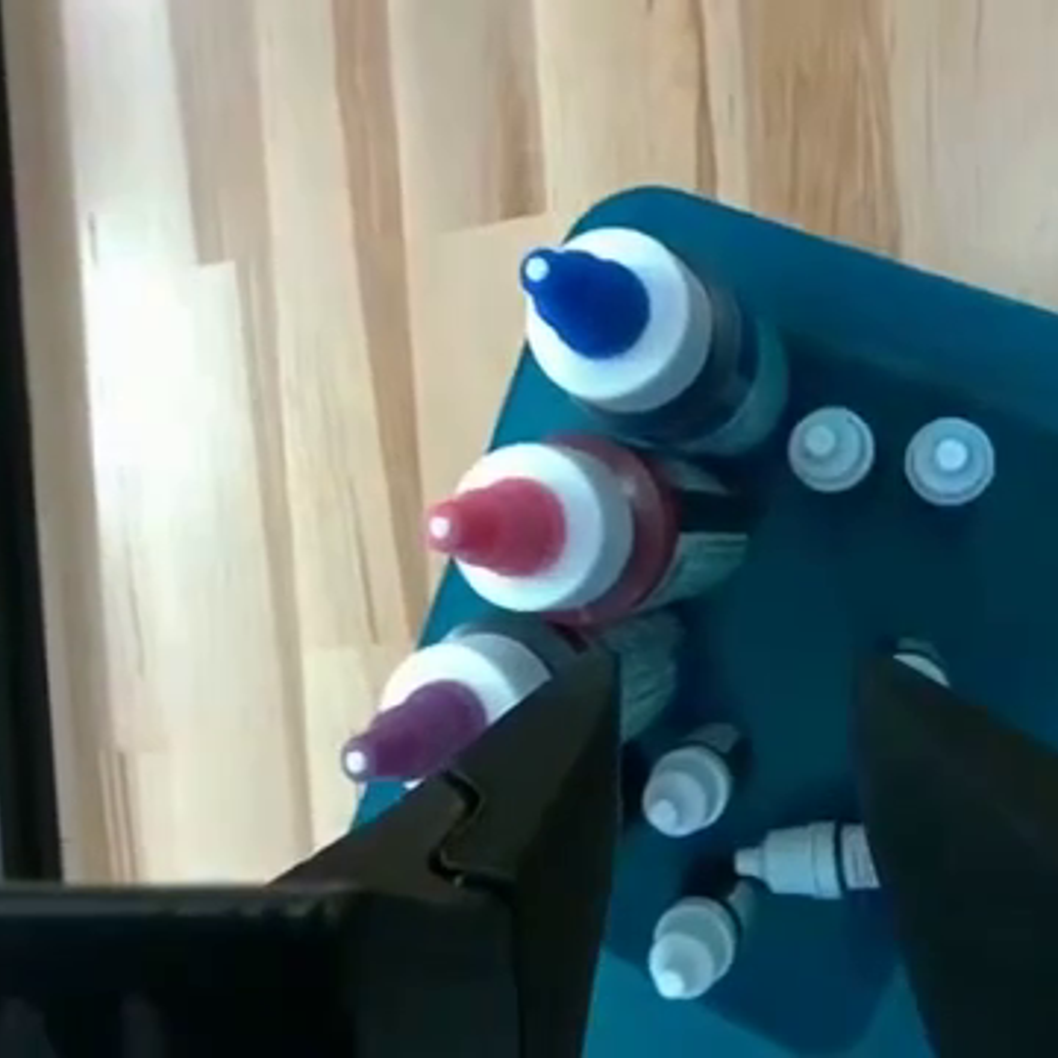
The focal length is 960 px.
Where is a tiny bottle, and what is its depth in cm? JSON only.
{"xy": [648, 342], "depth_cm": 14.4}
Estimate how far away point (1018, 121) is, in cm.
22.0
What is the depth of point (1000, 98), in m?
0.22
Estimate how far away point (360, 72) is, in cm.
27.0
